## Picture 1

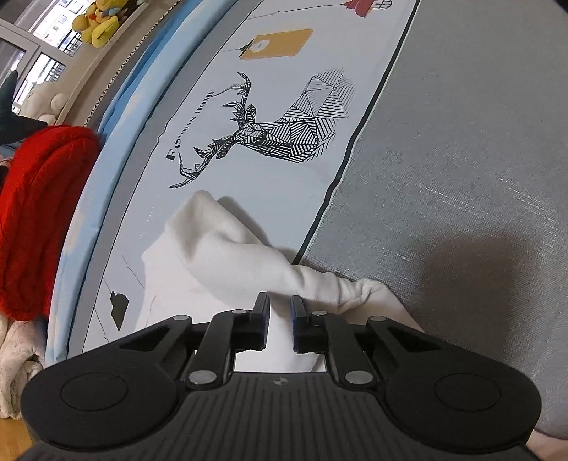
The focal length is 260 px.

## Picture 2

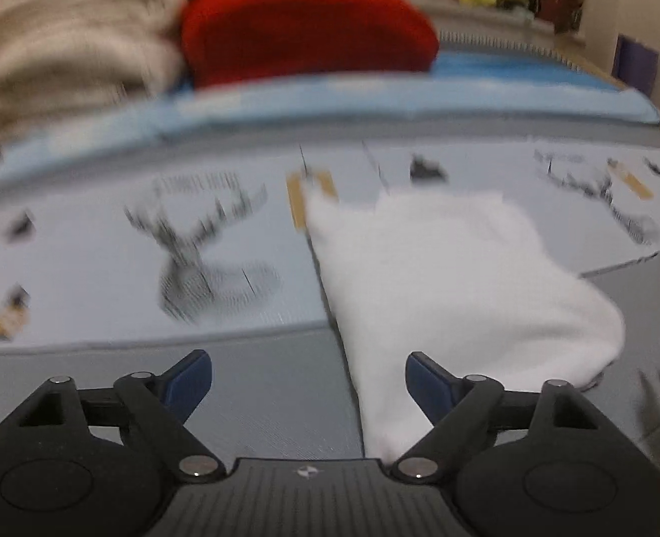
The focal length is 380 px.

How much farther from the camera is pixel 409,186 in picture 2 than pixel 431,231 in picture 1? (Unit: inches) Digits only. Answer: 12.0
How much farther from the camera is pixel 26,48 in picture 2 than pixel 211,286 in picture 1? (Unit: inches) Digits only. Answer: 12.0
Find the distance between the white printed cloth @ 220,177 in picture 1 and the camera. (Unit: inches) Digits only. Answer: 10.8
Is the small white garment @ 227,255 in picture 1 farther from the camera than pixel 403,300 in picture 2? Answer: No.
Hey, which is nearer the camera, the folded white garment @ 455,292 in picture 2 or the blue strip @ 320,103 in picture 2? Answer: folded white garment
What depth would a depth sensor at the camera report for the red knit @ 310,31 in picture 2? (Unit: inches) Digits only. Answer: 25.5
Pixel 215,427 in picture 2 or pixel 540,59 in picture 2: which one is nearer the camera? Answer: pixel 215,427 in picture 2
